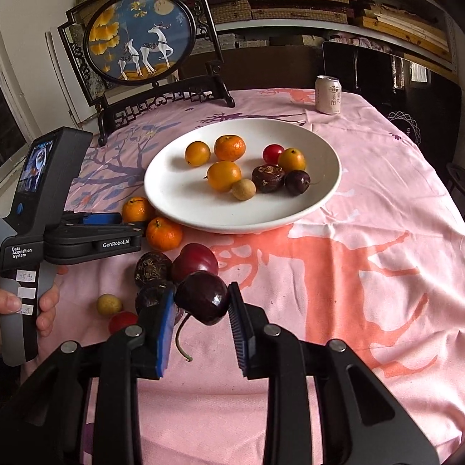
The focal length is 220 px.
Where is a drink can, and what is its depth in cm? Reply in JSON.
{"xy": [328, 88], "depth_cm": 35.0}
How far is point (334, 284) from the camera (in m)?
0.163
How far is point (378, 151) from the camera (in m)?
0.265
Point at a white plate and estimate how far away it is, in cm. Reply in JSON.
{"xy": [177, 189], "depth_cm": 28.9}
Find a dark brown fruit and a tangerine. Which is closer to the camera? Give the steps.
Dark brown fruit: at (267, 176), depth: about 23.8 cm
Tangerine: at (229, 147), depth: about 28.6 cm
Comparison: 23.8 < 28.6
Closer to the camera: dark brown fruit
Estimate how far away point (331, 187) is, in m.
0.195
